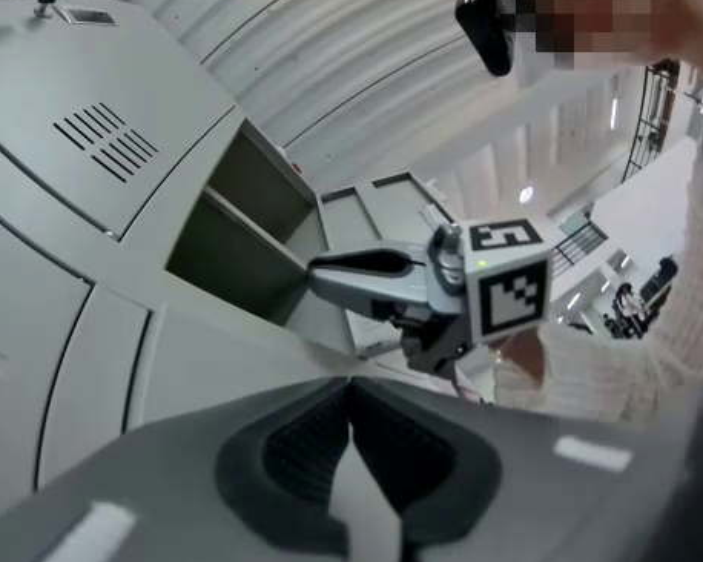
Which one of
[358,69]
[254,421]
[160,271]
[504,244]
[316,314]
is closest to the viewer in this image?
[254,421]

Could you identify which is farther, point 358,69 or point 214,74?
point 358,69

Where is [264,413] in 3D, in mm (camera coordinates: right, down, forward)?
(-29, 46, 71)

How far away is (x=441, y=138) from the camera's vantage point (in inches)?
53.59

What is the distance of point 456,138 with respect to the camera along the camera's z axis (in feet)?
4.400

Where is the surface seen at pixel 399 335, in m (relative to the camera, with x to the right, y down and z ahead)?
(0.065, 0.074, 0.306)

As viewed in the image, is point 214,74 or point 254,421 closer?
point 254,421

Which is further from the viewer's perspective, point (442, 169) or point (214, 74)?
point (442, 169)

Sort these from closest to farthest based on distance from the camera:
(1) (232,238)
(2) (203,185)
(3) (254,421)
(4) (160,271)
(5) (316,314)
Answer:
(3) (254,421)
(4) (160,271)
(2) (203,185)
(1) (232,238)
(5) (316,314)

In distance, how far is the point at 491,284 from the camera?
0.455 feet

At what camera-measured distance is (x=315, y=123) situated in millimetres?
1276

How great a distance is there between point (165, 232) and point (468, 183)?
4975 mm

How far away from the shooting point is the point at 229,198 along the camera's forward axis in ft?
1.528

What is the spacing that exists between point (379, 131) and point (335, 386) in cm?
171.6

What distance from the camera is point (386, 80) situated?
3.775ft

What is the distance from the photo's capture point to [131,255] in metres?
0.097

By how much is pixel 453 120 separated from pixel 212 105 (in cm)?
170.2

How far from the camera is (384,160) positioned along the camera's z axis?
5.121 feet

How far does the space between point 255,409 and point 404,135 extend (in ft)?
6.007

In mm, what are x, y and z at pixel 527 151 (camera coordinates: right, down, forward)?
(3516, -2497, 3553)

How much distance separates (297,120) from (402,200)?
1192mm

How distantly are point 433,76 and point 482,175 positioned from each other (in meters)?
3.485

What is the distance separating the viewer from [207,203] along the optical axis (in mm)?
270
